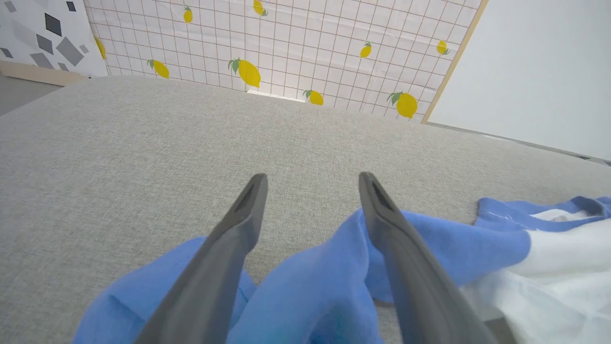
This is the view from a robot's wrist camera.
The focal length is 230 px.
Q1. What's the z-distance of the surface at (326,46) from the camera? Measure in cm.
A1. 75.2

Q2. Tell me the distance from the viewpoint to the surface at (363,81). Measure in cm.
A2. 81.1

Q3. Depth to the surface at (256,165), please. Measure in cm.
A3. 22.3

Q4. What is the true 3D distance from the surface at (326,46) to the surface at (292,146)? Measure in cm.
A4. 62.1

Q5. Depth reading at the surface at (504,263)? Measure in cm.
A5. 12.3

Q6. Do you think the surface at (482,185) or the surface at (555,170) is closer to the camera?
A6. surface at (482,185)

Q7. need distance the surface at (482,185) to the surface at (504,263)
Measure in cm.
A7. 16.6

